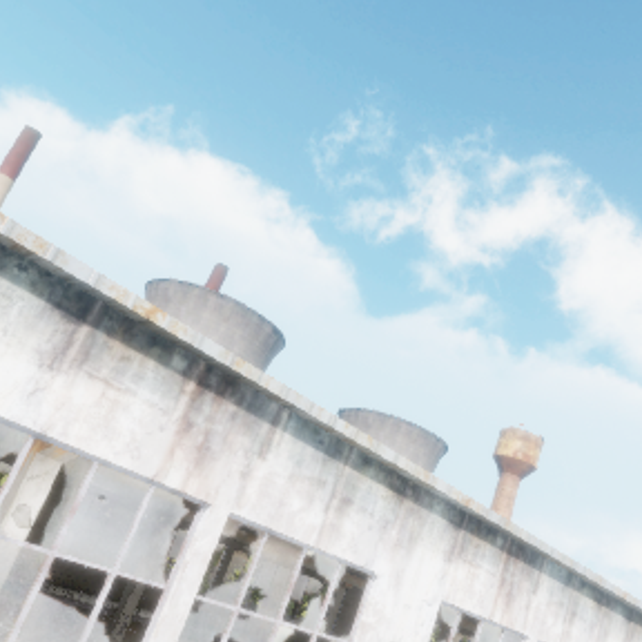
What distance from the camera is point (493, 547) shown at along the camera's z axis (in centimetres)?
1539

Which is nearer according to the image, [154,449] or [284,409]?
[154,449]

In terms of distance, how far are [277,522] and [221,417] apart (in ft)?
6.79

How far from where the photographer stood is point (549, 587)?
16.8 meters

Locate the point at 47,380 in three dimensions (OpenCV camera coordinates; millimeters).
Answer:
(-3409, 814, 9419)

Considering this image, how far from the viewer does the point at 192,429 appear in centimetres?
1071

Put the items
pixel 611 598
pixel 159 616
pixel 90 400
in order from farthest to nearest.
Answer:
1. pixel 611 598
2. pixel 159 616
3. pixel 90 400

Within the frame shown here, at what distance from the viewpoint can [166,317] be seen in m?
10.0

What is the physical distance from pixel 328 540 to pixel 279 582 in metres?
36.4

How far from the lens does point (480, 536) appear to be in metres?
15.1

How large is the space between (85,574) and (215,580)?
6.02 meters

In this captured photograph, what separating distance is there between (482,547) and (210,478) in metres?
7.24

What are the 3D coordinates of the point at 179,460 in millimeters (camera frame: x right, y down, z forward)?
(-2006, 2096, 10541)

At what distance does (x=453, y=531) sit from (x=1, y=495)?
8915 mm

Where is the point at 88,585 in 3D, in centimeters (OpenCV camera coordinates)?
(-893, 1048, 2824)

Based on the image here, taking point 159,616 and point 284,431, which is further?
point 284,431

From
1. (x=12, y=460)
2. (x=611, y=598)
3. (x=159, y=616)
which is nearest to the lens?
(x=159, y=616)

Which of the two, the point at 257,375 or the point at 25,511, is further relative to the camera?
the point at 25,511

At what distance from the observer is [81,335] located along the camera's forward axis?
9730mm

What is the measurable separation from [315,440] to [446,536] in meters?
4.22

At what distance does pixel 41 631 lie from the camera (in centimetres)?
1703

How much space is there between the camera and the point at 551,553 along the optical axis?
53.0 feet

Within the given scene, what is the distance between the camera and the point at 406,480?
13.6 metres
